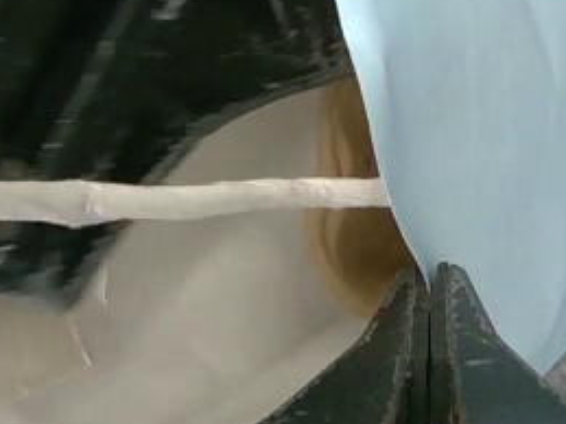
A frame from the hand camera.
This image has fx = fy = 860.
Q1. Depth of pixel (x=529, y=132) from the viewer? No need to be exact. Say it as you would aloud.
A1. one hundred ninety-five millimetres

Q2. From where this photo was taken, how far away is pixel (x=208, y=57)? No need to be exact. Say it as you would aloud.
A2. one hundred sixty-four millimetres

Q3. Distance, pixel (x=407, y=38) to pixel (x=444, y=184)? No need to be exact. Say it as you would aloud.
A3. thirty-one millimetres

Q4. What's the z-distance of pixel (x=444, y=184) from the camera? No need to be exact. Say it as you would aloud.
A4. one hundred sixty-six millimetres

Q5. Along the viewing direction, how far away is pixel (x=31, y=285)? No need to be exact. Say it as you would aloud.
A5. one hundred twenty-nine millimetres

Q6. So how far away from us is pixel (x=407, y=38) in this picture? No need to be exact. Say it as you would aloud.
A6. one hundred fifty-two millimetres

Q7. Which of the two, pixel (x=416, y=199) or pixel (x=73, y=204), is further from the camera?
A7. pixel (x=416, y=199)

